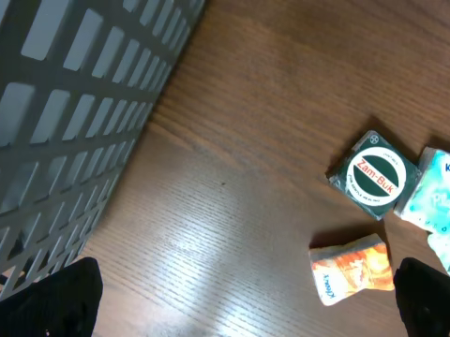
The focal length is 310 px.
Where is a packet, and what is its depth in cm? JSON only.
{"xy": [350, 266], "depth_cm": 28.8}
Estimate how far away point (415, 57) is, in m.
0.30
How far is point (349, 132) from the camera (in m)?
0.31
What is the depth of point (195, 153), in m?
0.32
